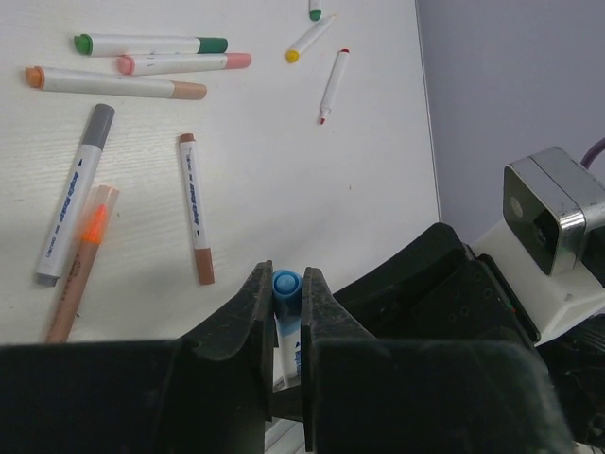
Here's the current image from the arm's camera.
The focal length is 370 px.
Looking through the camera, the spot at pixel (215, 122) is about 318 millimetres away.
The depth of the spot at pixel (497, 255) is 187 millimetres.
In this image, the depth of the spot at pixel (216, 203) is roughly 319 millimetres.
